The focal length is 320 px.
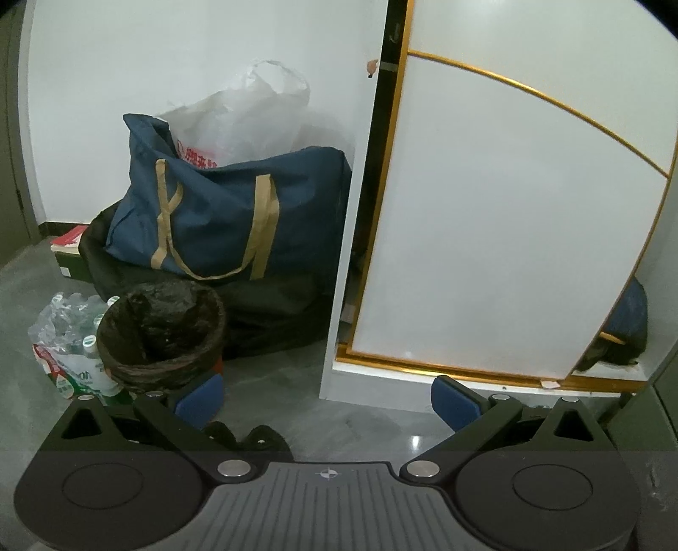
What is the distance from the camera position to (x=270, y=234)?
2.015 ft

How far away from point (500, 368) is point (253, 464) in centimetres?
69.5

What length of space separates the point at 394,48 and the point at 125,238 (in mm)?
723

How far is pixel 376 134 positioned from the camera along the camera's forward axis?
404 millimetres

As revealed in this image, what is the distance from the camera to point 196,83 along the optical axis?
0.748m

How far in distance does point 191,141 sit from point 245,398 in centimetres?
64.0

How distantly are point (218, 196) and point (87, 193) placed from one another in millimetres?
993

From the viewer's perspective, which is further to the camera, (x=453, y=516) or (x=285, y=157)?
(x=285, y=157)

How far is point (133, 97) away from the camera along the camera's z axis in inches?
30.39

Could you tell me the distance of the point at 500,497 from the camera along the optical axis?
0.154ft

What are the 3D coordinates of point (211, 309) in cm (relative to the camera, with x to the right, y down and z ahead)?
(-21.9, 1.0, 57.7)

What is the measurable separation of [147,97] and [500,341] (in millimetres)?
1238

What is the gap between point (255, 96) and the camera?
53.8 cm

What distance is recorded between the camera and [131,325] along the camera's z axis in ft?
1.777

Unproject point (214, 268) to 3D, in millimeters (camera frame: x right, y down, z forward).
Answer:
(-234, -72, 633)

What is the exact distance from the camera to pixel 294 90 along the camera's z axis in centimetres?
59.3

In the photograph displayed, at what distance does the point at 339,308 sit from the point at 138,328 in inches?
15.62

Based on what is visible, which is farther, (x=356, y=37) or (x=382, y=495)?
(x=356, y=37)

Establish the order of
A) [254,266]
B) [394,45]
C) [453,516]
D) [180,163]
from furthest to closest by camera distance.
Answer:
1. [254,266]
2. [180,163]
3. [394,45]
4. [453,516]

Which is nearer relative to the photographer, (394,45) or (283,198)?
(394,45)

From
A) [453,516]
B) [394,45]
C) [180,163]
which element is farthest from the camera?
[180,163]

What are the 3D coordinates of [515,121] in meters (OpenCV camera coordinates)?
(0.268, -0.260, 0.339)

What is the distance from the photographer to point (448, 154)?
393 mm
